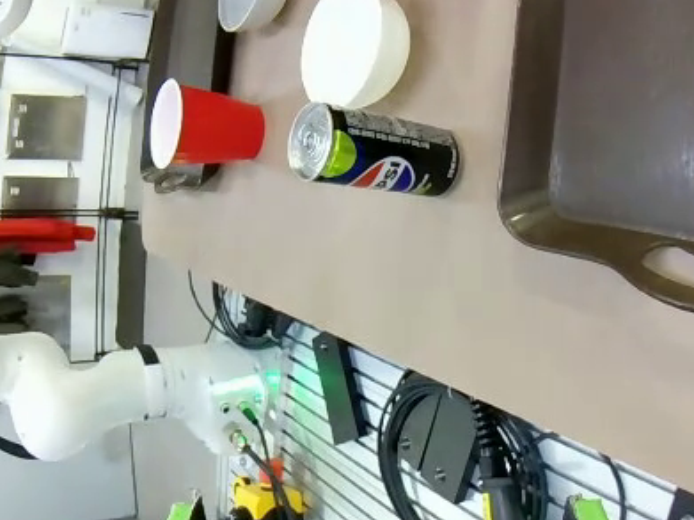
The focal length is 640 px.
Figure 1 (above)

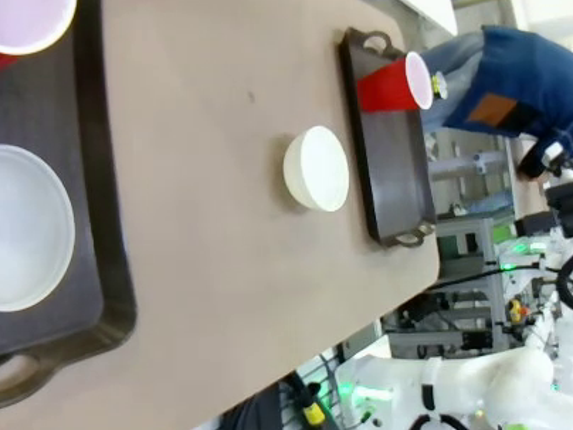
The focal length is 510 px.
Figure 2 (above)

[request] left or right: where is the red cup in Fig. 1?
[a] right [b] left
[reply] b
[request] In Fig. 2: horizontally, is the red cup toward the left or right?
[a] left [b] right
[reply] b
